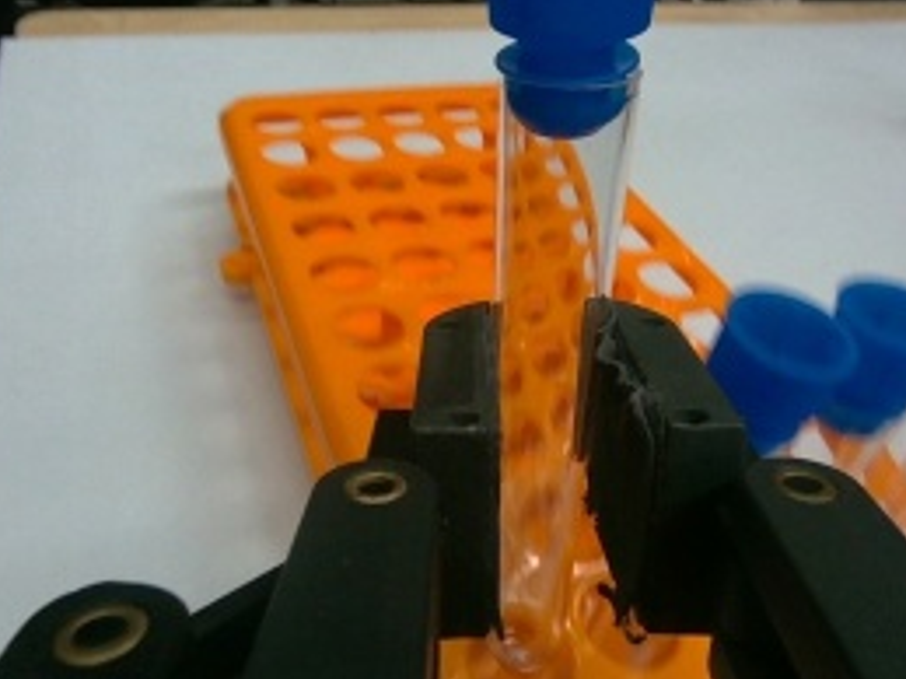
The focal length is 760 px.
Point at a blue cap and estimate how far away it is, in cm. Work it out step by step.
Position in the image: (785, 355)
Endpoints: (725, 320), (818, 405)
Span in pixels = sqrt((818 - 725)**2 + (405 - 320)**2) = 126 px
Real span ~ 1.3 cm
Distance = focal length * real span / span in pixels = 760 * 1.3 / 126 = 7.8 cm
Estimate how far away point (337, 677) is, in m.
0.05
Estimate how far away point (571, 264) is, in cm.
7.9
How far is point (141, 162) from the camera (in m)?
0.32
